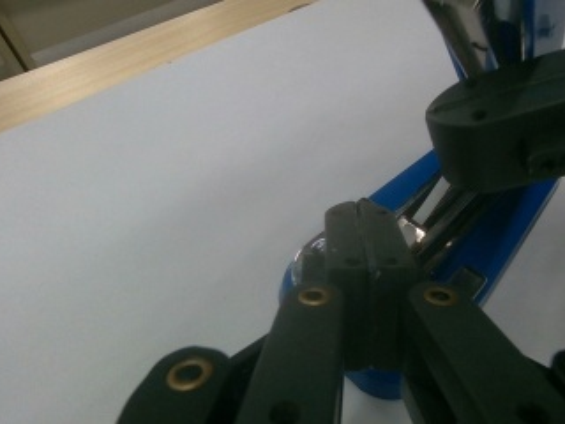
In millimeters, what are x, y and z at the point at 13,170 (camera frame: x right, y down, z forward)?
(-125, -19, 190)

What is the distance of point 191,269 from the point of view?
0.148 m

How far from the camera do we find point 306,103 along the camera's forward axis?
0.696ft

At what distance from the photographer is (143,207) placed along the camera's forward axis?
170mm

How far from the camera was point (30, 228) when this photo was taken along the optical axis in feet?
0.545

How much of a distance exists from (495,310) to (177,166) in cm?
14.6

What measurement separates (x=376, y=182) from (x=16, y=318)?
0.479ft

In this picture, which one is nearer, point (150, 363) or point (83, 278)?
point (150, 363)

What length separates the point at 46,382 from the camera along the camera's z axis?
0.410 feet

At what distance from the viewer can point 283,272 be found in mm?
143

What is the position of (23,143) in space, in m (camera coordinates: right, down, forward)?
(-0.128, -0.034, 0.202)

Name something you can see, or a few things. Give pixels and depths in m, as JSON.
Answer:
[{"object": "blue stapler", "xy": [481, 241], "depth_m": 0.128}]

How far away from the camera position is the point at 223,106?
0.214m

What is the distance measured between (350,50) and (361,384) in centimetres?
20.8

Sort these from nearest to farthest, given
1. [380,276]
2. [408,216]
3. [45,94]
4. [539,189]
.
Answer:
[380,276] < [408,216] < [539,189] < [45,94]

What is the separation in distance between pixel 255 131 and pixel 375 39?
12.1 cm

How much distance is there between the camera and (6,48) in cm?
112.7

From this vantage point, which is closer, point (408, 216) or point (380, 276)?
point (380, 276)
